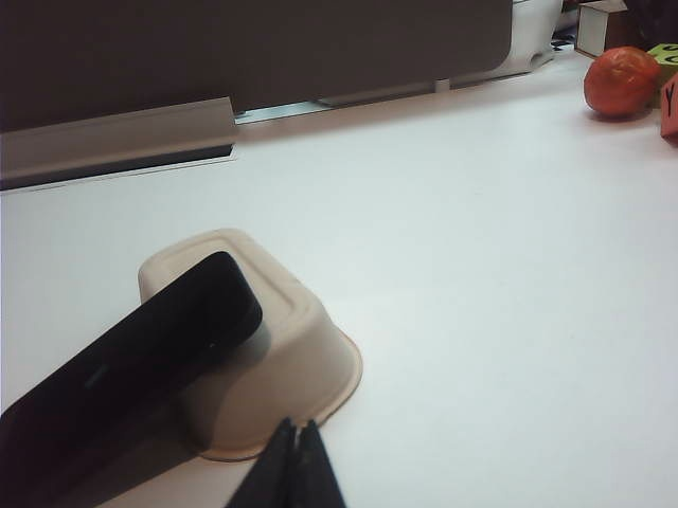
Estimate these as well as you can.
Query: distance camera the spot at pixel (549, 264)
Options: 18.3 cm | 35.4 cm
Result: 35.4 cm
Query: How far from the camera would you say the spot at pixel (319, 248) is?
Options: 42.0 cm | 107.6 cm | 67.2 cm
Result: 42.0 cm
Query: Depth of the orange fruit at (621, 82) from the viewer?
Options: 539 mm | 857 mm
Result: 539 mm
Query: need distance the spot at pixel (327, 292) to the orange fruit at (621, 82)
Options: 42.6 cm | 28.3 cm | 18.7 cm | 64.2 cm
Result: 42.6 cm
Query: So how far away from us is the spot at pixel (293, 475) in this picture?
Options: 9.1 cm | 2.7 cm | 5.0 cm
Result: 9.1 cm
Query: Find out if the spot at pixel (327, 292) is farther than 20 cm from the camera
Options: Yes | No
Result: Yes
